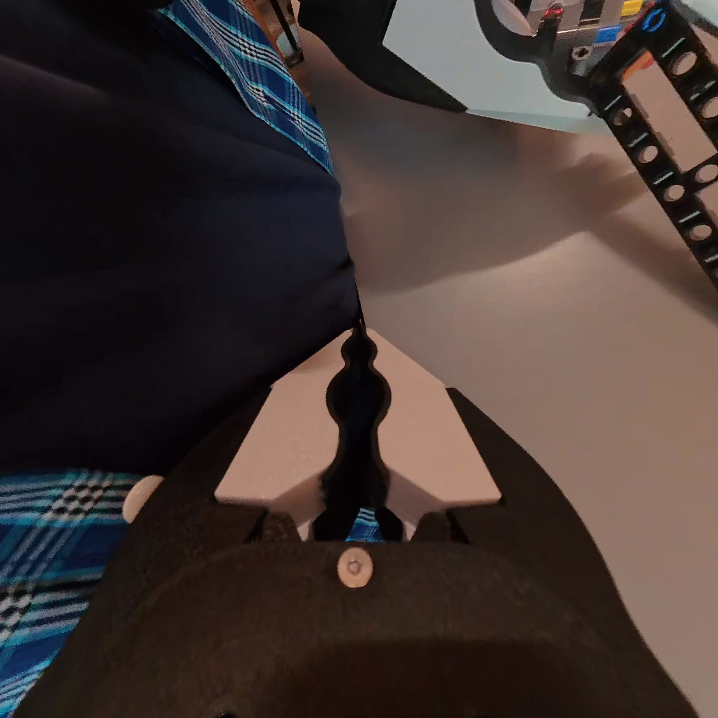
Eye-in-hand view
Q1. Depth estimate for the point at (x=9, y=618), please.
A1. Close to 6.2 cm.

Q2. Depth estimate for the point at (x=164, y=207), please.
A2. Close to 8.1 cm.

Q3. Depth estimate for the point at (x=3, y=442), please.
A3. Close to 6.1 cm.

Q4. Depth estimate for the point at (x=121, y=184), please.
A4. Close to 7.3 cm.

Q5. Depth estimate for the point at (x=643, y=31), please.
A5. Close to 9.4 cm.

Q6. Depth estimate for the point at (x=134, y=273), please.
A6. Close to 7.7 cm.

